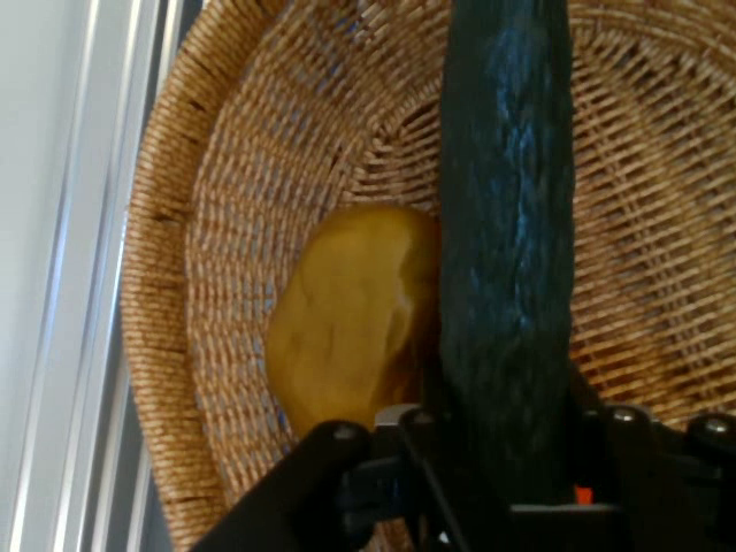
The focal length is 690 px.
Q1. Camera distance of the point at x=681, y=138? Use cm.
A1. That's 23.6 centimetres.

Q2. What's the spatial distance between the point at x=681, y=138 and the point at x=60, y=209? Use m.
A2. They're about 0.307 metres apart.

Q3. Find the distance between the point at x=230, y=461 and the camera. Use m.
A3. The depth is 0.247 metres.

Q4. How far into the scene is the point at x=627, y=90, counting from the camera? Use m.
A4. Depth: 0.244 metres.

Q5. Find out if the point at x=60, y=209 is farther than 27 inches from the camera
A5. no

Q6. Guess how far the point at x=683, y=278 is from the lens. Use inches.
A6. Close to 9.1 inches.

